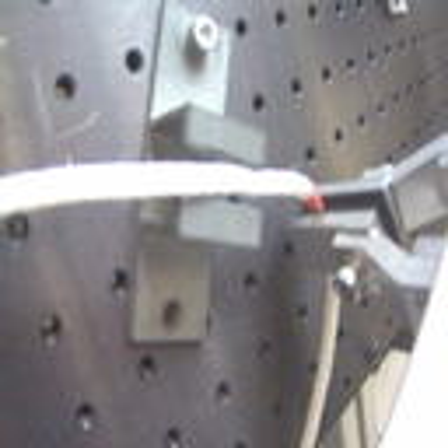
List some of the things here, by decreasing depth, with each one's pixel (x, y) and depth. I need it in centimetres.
silver metal screw: [372, 351], 20.6 cm
silver metal screw: [204, 29], 12.6 cm

